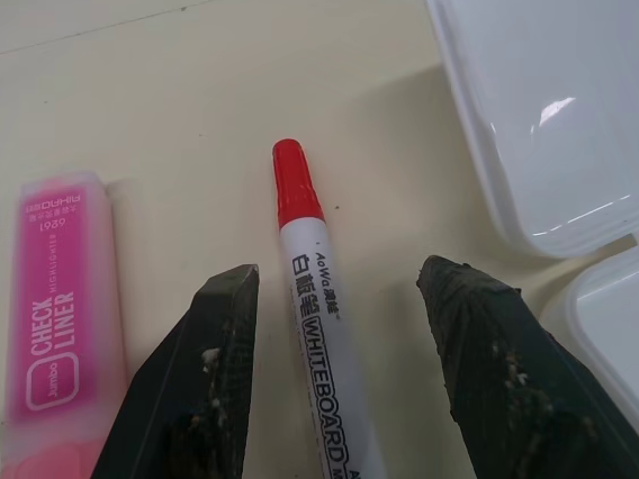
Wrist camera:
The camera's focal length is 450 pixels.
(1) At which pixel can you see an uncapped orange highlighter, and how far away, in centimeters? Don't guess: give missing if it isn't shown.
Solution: missing
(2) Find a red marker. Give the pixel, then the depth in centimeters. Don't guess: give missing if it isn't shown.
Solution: (317, 330), 11 cm
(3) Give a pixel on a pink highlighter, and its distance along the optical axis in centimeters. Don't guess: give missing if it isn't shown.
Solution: (60, 330), 10 cm
